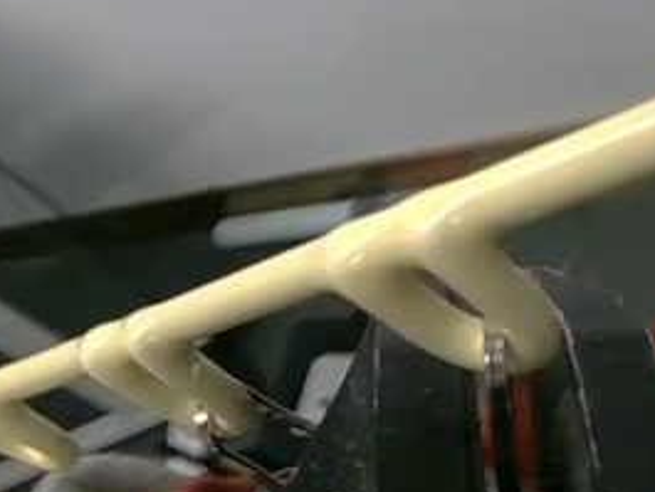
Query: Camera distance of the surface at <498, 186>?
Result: 6.6 cm
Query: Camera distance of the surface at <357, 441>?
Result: 6.9 cm
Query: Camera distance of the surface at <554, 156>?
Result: 6.3 cm
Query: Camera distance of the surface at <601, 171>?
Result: 6.1 cm
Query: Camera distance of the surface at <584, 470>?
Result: 6.6 cm
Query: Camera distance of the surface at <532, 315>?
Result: 7.4 cm
